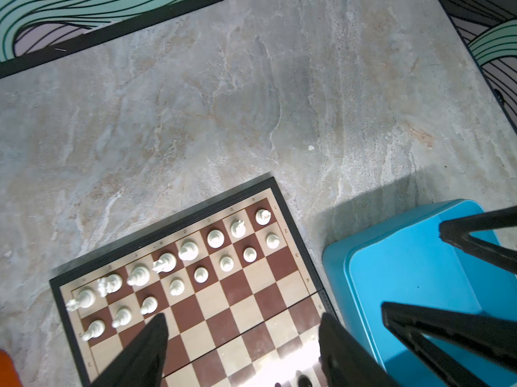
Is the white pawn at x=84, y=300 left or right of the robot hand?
left

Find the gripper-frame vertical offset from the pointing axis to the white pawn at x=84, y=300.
down 11.6 centimeters

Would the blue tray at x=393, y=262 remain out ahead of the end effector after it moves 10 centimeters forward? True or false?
true

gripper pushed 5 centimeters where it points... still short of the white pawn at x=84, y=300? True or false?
true

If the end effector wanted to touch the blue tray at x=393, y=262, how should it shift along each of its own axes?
right 20.8 centimeters; down 12.0 centimeters; forward 16.5 centimeters

